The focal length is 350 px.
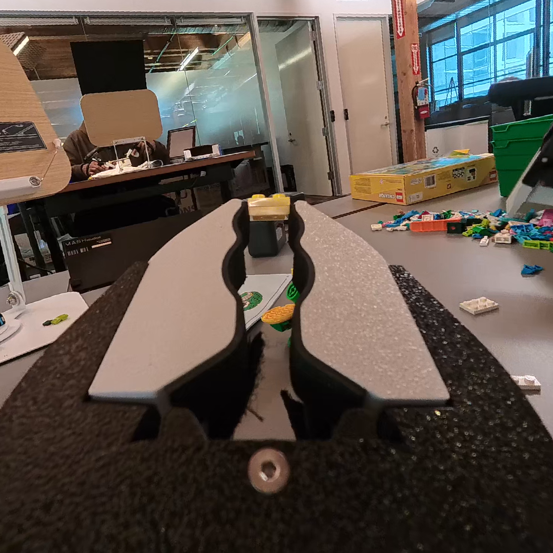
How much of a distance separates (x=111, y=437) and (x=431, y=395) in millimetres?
56

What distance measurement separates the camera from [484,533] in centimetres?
5.0

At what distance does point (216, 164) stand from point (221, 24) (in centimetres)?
298.5

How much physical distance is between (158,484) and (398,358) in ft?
0.157

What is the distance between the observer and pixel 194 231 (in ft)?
0.346

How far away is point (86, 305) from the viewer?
44.5 centimetres

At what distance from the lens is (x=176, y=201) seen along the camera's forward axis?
69.23 inches

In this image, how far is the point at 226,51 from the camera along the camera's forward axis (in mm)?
3768

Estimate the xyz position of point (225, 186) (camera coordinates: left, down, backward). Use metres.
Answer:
(0.340, -0.609, -2.177)

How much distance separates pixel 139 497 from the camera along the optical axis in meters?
0.051

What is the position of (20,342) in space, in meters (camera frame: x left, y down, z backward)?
(0.272, 0.065, -0.369)

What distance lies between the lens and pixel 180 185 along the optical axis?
1733mm

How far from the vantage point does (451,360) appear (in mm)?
74

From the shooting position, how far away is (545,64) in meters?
3.561

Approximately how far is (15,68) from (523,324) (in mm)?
642

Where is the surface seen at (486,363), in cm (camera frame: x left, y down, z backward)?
(-4.2, 1.6, -7.4)

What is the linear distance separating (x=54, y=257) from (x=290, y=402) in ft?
6.540
